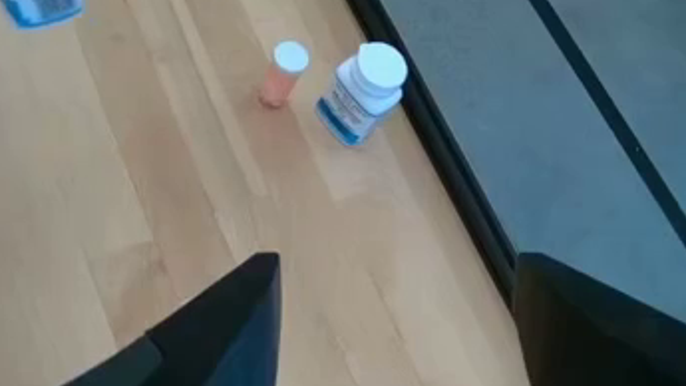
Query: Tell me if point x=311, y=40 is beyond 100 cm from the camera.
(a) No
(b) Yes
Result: (a)
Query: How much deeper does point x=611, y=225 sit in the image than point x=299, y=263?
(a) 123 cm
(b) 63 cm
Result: (a)
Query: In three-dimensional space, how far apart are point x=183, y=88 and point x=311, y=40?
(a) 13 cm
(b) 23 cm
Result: (a)
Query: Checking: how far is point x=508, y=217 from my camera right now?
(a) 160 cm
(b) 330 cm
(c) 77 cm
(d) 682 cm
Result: (a)
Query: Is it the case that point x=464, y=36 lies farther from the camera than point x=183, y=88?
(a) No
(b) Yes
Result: (b)
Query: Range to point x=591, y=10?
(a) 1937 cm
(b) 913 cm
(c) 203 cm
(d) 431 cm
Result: (c)
